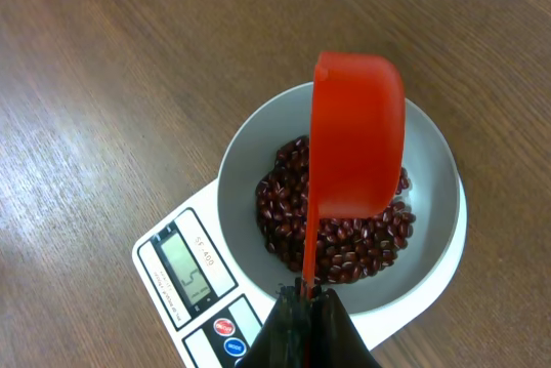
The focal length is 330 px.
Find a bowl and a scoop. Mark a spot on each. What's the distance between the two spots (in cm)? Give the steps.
Bowl: pixel (280, 122), depth ≈ 19.3 cm
Scoop: pixel (359, 107), depth ≈ 9.4 cm
Difference across the image ≈ 3.6 cm
Depth difference = 19.3 - 9.4 = 9.9 cm
Total distance = √(difference across the image² + depth difference²) = √(3.6² + 9.9²) = 10.5 cm
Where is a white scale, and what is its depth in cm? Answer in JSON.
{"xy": [213, 308], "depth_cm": 22.4}
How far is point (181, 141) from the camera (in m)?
0.280
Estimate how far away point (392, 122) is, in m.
0.094
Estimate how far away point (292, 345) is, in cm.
6.3
